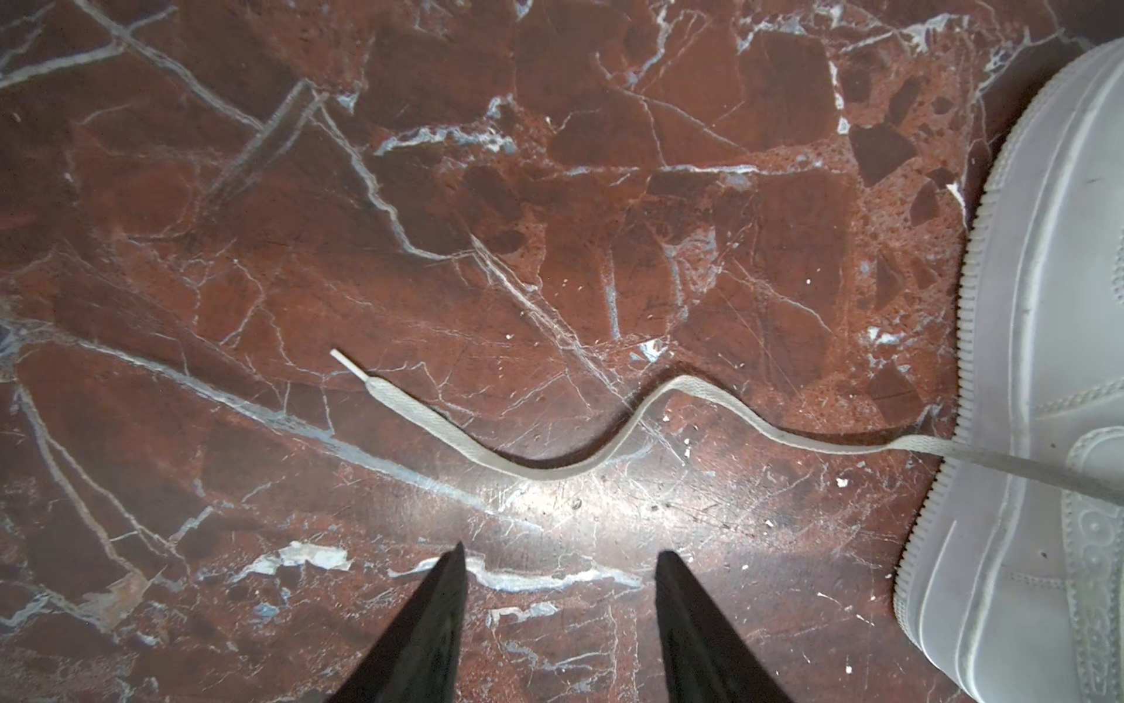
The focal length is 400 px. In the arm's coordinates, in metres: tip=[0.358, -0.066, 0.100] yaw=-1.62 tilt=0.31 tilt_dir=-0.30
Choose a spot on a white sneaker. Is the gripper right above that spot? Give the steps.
White sneaker: pixel (1008, 572)
Where the gripper would land: (539, 431)
Gap right in the image ≈ 0.202 m
Gap up in the image ≈ -0.051 m
Image right, in the arm's axes = (cos(yaw), sin(yaw)) = (cos(-1.62), sin(-1.62)) = (-0.049, -0.999)
Image up, in the arm's axes = (-sin(yaw), cos(yaw)) = (0.999, -0.049)
Move = gap right * image right + gap up * image up = 0.202 * (-0.049, -0.999) + (-0.051) * (0.999, -0.049) = (-0.061, -0.199) m
Goal = tip + move = (0.358, -0.066) + (-0.061, -0.199) = (0.297, -0.265) m
Distance to move = sqrt((-0.061)^2 + (-0.199)^2) = 0.208 m
Lined up (within 0.02 m)? 0.208 >= 0.02, so no
